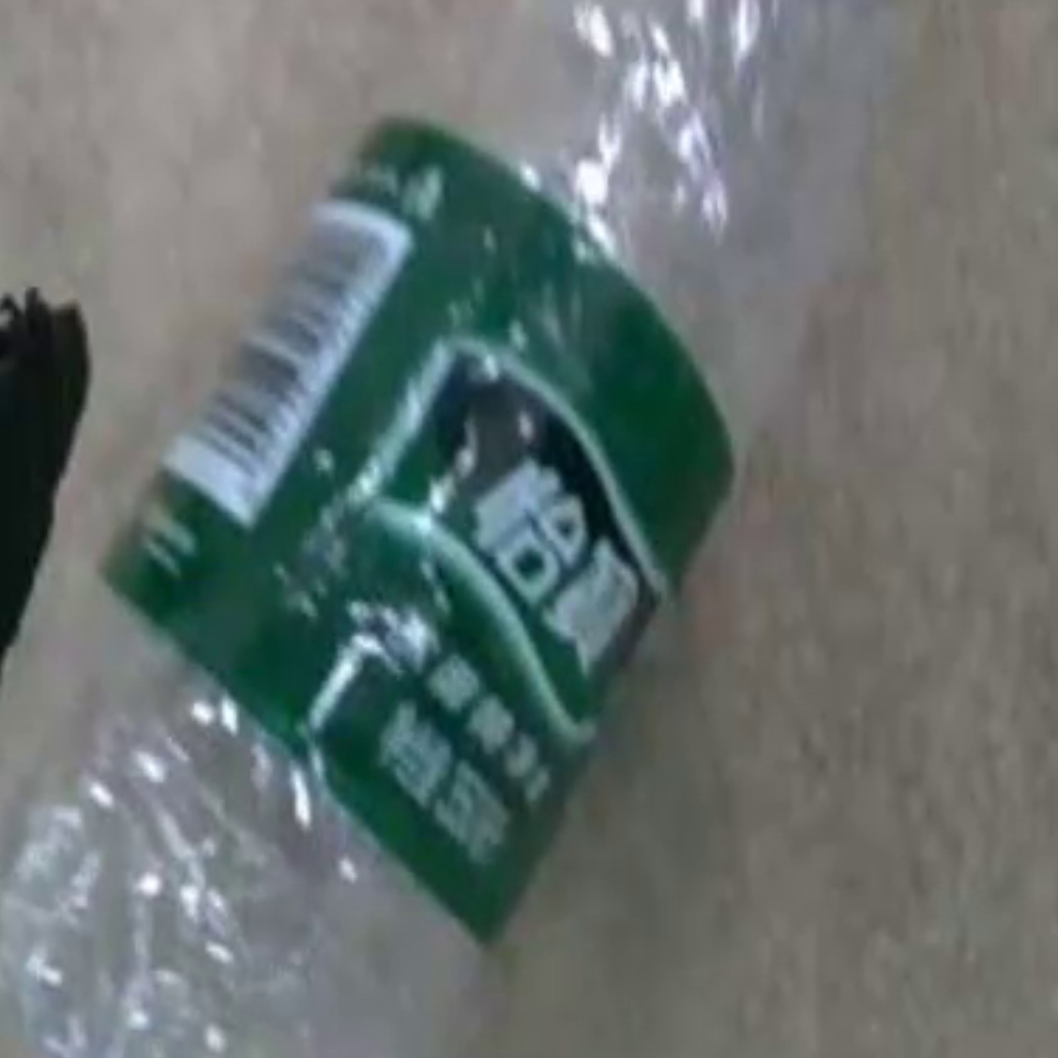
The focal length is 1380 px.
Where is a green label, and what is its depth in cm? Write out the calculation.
Position in the image: (443, 491)
Edges: (222, 387), (638, 639)
Span in the image = sqrt((638 - 222)^2 + (639 - 387)^2) = 486 px
True span: about 5.2 cm
Depth = focal length * true span / span in the image = 1380 * 5.2 / 486 = 14.8 cm
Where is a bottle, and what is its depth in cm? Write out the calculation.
Position in the image: (395, 561)
Edges: (286, 280), (720, 500)
Span in the image = sqrt((720 - 286)^2 + (500 - 280)^2) = 487 px
True span: about 5.5 cm
Depth = focal length * true span / span in the image = 1380 * 5.5 / 487 = 15.6 cm
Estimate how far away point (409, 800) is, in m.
0.141
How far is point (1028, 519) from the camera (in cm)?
20.8
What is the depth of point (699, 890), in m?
0.196
